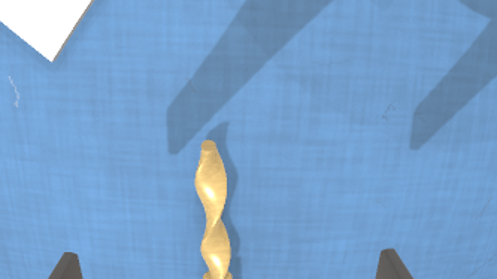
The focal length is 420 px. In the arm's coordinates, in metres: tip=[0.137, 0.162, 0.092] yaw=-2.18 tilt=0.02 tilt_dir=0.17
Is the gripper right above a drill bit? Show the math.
Drill bit: at (215, 251)
Where the gripper would land: (230, 202)
Error right in the image ≈ -0.005 m
Error up in the image ≈ -0.014 m
Image right, in the arm's axes = (cos(yaw), sin(yaw)) = (cos(-2.18), sin(-2.18)) = (-0.572, -0.820)
Image up, in the arm's axes = (-sin(yaw), cos(yaw)) = (0.820, -0.572)
Move = error right × image right + error up × image up = -0.005 × (-0.572, -0.820) + (-0.014) × (0.820, -0.572) = (-0.009, 0.012) m
Target = tip + move = (0.137, 0.162) + (-0.009, 0.012) = (0.128, 0.174) m
Distance to move = √((-0.009)² + 0.012²) = 0.015 m
Lined up (within 0.02 m)? 0.015 < 0.02, so yes
